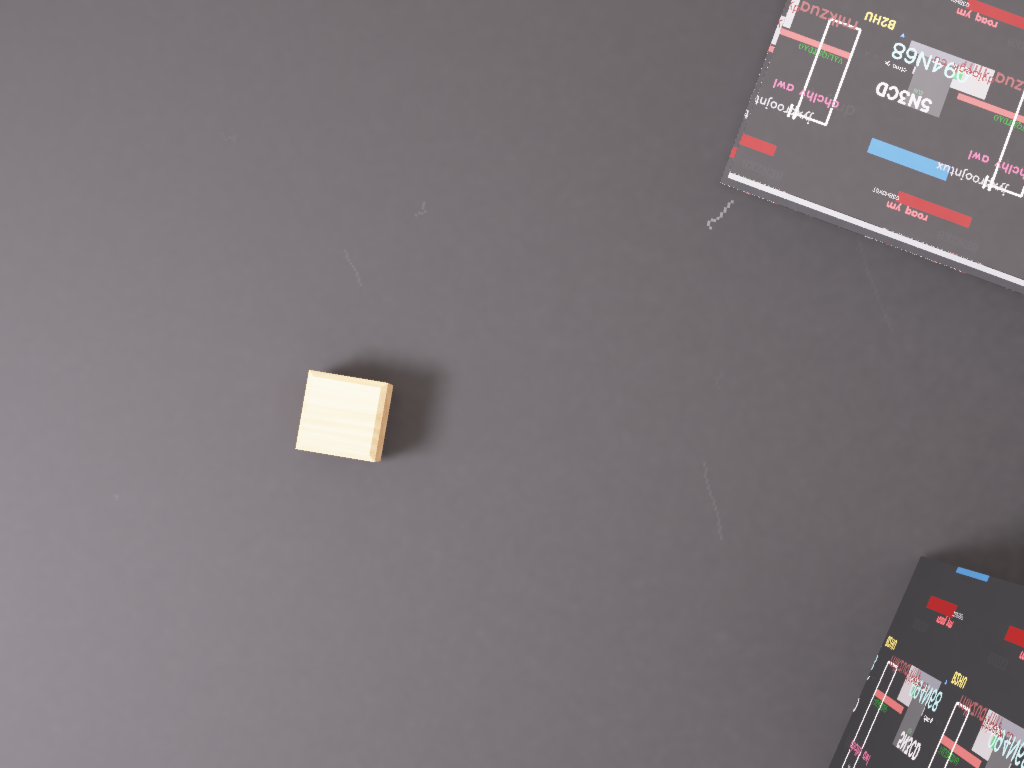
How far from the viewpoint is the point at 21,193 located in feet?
1.329

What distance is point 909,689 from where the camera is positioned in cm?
36.3

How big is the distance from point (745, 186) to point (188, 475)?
16.6 centimetres

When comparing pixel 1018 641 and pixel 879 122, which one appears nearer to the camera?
pixel 1018 641

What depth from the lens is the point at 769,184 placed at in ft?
1.269

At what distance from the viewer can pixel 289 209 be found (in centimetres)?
40.5

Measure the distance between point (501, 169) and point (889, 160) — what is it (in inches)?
3.95

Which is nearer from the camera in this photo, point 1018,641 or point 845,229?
point 1018,641

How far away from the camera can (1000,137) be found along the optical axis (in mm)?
387

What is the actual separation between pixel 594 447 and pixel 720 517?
0.125ft

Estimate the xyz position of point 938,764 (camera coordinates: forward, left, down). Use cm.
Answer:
(32.4, -9.0, 8.1)

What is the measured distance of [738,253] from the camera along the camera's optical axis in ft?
1.328

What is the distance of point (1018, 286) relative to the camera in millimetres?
403

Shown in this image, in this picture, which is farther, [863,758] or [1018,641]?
[863,758]

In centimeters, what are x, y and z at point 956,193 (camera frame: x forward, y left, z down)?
(38.7, -11.3, -4.8)

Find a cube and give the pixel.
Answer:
(344,416)

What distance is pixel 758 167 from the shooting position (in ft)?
1.270

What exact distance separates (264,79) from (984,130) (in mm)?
188
